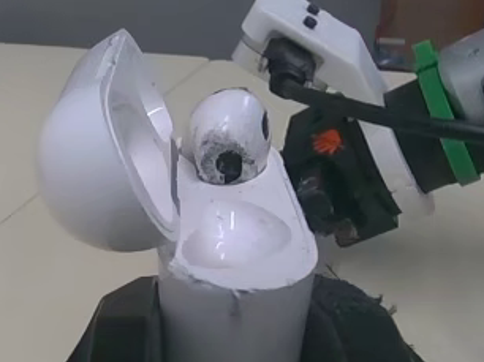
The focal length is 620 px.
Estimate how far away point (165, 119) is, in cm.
9.3
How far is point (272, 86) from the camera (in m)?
0.228
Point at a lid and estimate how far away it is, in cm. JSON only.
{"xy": [106, 146], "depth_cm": 7.3}
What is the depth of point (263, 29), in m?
0.230
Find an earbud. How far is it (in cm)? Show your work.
Pixel: (230, 125)
Opposite edges: (229, 89), (229, 184)
Span in the image = 184 - 89 = 95 px
True span: about 1.4 cm
Depth = focal length * true span / span in the image = 620 * 1.4 / 95 = 9.1 cm
